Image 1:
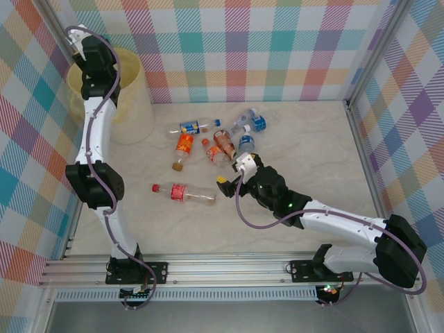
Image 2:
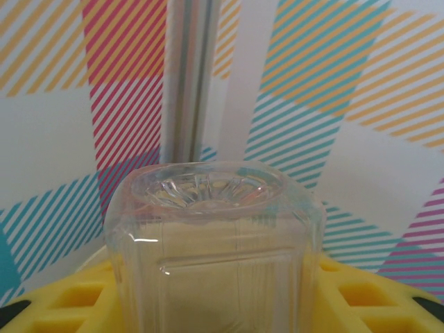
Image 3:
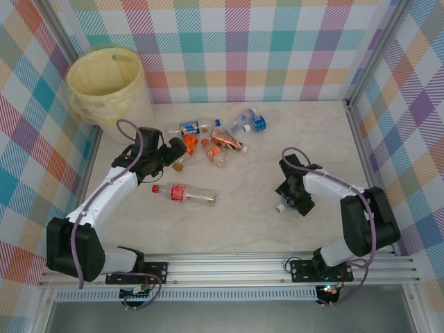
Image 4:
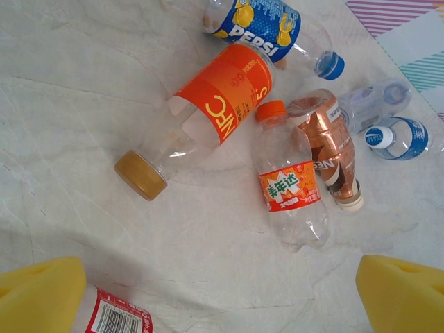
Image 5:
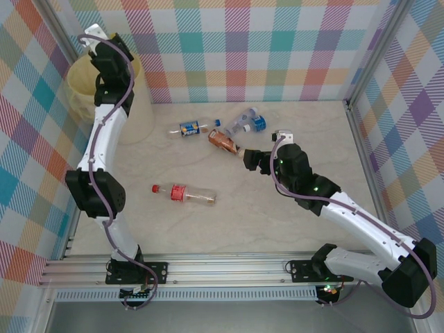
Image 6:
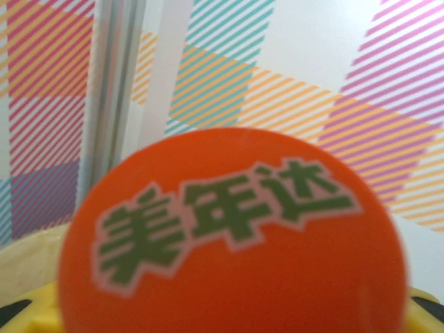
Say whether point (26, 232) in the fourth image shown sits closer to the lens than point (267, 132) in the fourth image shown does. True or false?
True.
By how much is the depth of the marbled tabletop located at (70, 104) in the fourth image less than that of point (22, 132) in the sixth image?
0.069 metres.
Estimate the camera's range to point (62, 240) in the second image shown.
0.272 metres.
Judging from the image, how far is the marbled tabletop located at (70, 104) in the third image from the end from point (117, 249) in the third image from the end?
0.122 metres.
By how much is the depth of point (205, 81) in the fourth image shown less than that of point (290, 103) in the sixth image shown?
0.060 metres.
